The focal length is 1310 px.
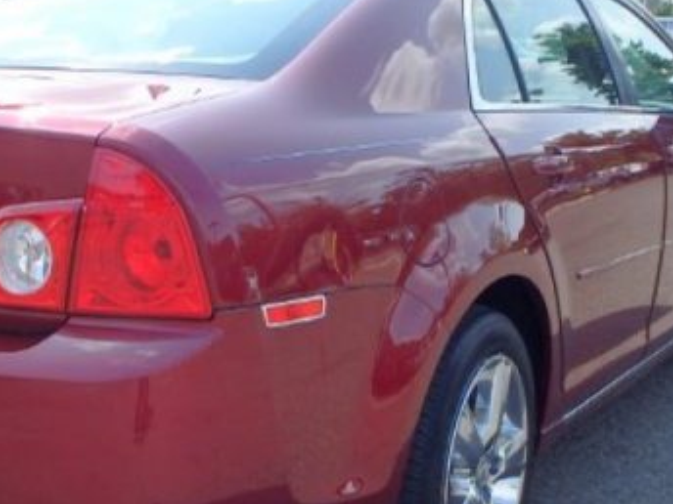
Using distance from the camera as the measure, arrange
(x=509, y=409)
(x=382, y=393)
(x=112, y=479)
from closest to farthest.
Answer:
(x=112, y=479) < (x=382, y=393) < (x=509, y=409)

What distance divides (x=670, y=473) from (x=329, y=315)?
2.12 metres

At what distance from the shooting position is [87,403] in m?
2.14

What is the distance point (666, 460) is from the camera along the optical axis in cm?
430

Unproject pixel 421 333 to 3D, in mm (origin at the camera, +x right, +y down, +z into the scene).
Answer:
(170, 164, 2660)

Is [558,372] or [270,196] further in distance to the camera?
[558,372]

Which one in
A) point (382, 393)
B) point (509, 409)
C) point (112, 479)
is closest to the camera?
point (112, 479)

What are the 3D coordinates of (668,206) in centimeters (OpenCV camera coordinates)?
(103, -14, 425)

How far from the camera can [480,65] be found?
3.28 m

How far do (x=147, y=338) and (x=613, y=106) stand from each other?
2223mm

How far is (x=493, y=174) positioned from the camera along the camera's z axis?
10.0 feet

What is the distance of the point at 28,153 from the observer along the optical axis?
7.36 feet

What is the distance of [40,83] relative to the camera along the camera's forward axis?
267 centimetres

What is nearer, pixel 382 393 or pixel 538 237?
pixel 382 393

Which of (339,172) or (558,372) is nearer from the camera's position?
(339,172)

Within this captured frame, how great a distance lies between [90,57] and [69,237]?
33.2 inches

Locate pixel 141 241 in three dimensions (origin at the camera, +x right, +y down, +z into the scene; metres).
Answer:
(-0.33, -0.02, 2.20)

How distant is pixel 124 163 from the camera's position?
220 cm

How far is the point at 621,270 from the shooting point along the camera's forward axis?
12.6 ft

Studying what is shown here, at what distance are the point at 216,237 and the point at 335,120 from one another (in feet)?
1.70

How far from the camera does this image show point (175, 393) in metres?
2.16

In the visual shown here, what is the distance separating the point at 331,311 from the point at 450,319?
0.41 metres

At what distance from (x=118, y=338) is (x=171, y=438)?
0.62 ft
